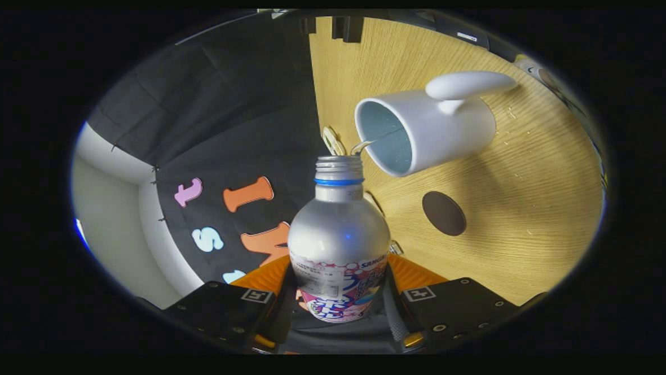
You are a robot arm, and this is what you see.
**Is the dark round coaster seen at [444, 213] more than 80 mm from where the picture was taken? Return JSON.**
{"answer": true}

**Give an estimate of the distance between the dark round coaster seen at [444, 213] and the silver bottle seen at [338, 233]. [mm] Return JSON.**
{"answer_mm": 160}

**Between the point at [185, 160] and the silver bottle seen at [338, 233], which is at greater depth? Return JSON.**
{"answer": "point at [185, 160]"}

**I want to know how far the point at [363, 296] is from the camera. [mm] Return JSON.**
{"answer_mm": 96}

**Find the real distance, not the image one, between the point at [432, 204] and the point at [341, 152]. [mm] Return JSON.**
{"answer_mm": 328}

